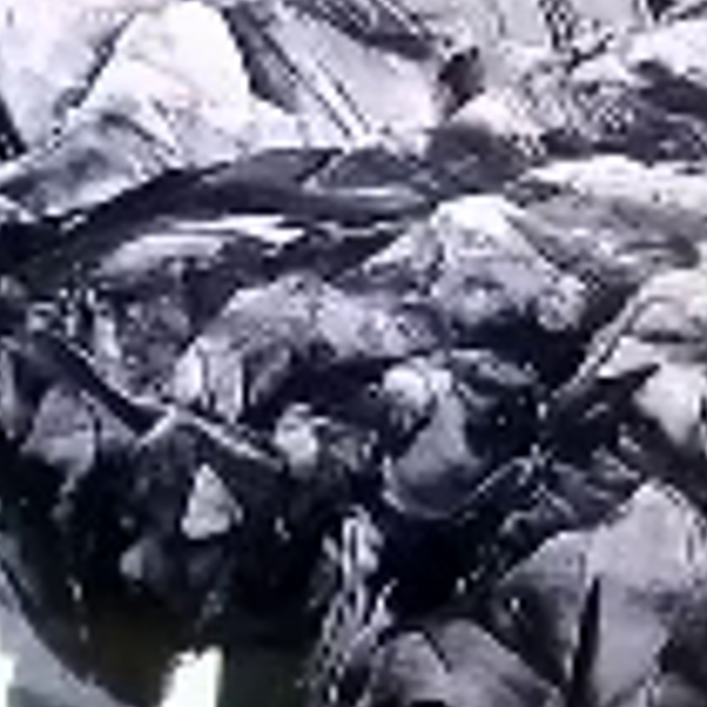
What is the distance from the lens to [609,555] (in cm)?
45.8

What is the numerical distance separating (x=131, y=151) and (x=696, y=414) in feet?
0.576

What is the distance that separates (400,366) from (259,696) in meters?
0.100

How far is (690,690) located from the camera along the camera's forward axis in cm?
45.9

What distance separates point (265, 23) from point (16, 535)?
0.155m

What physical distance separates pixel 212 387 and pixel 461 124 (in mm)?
102

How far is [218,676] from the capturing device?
439 mm

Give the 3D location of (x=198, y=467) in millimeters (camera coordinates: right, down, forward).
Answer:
(-42, 31, 442)

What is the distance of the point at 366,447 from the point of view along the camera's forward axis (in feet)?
1.475

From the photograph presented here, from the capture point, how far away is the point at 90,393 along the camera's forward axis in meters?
0.438

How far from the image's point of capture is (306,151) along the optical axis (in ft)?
1.483

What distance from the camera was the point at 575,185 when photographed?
463 mm

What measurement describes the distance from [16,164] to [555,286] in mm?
152

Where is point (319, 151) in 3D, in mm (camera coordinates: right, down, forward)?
(-9, -56, 452)

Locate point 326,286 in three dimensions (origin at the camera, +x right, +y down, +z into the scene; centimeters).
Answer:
(-0.7, -1.9, 45.1)

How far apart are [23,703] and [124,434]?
7.7 cm

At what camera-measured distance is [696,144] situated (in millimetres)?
469

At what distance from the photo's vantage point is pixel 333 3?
45.6 centimetres
